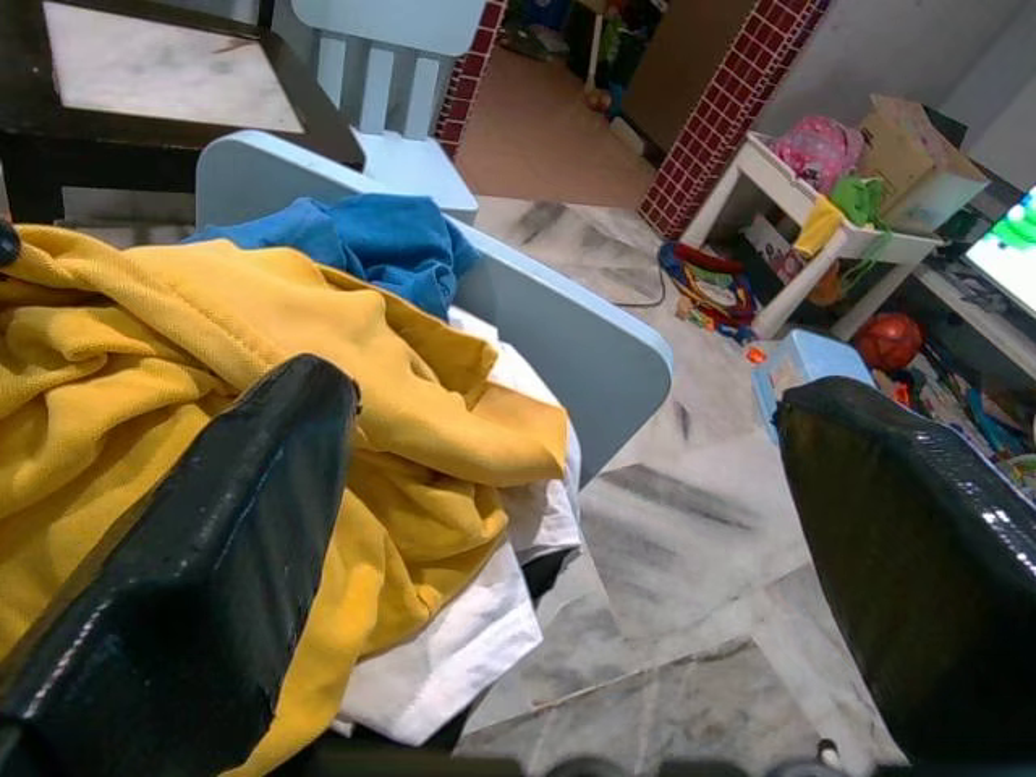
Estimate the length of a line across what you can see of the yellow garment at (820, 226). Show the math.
True span ≈ 14.6 cm
Edges: (805, 258), (831, 204)
Apparent span = √((831 − 805)² + (258 − 204)²) = 60 px
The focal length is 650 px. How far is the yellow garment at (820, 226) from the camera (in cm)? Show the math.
Distance = focal length × true span ÷ apparent span = 650 × 14.6 ÷ 60 = 158.2 cm
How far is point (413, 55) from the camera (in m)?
1.223
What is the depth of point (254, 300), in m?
0.241
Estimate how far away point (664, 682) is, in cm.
101.0
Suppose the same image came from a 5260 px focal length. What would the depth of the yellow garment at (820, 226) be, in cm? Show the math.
Distance = focal length × true span ÷ apparent span = 5260 × 14.6 ÷ 60 = 1279.9 cm
